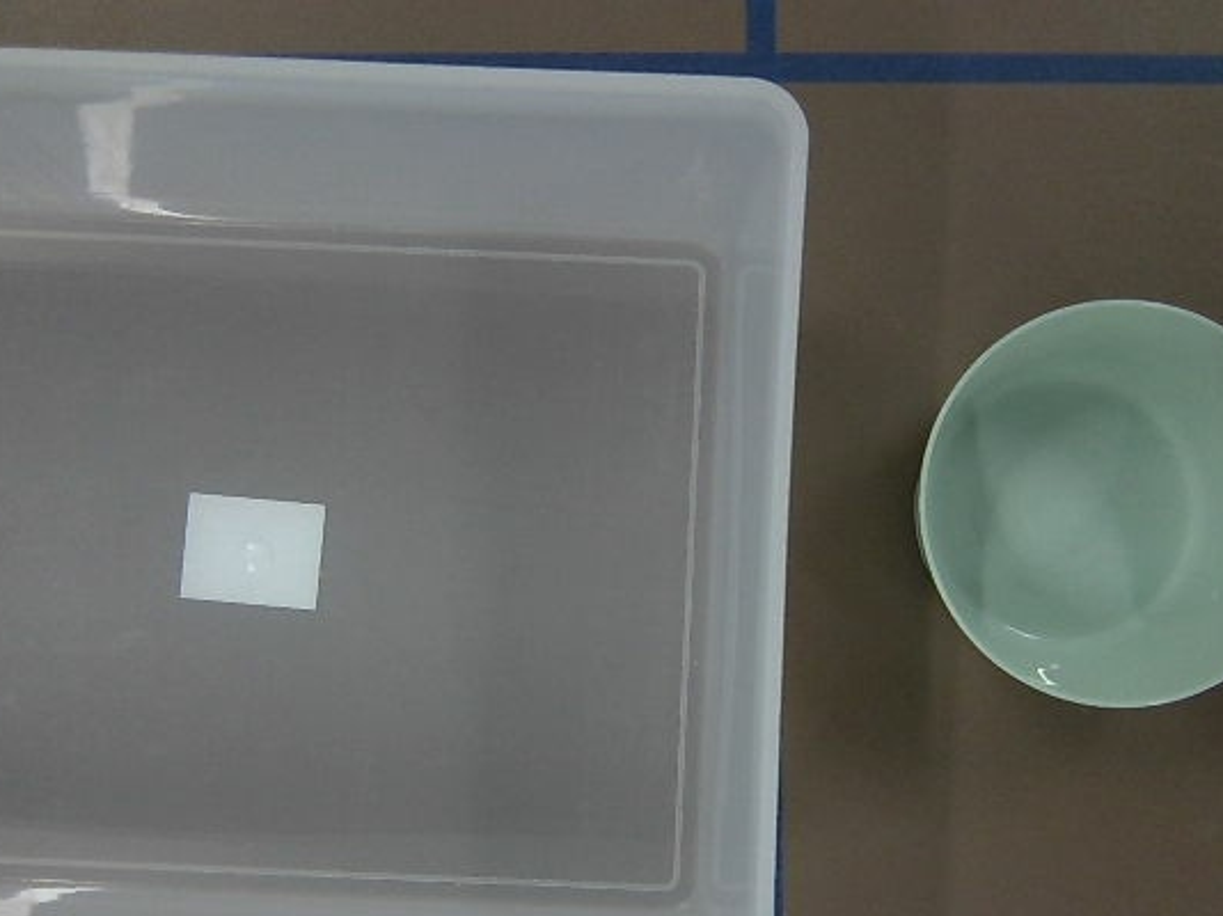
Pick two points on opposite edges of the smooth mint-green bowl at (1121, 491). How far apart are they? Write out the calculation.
Real span ≈ 12.3 cm
Edges: (1030, 684), (1211, 323)
Apparent span = √((1211 - 1030)² + (684 - 323)²) = 404 px
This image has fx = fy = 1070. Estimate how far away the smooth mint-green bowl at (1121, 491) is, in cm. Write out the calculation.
Depth = focal length × real span / apparent span = 1070 × 12.3 / 404 = 32.6 cm
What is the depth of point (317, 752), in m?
0.350
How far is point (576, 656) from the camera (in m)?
0.350
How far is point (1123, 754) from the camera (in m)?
0.353
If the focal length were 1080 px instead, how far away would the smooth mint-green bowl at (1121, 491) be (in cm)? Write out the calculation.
Depth = focal length × real span / apparent span = 1080 × 12.3 / 404 = 32.9 cm
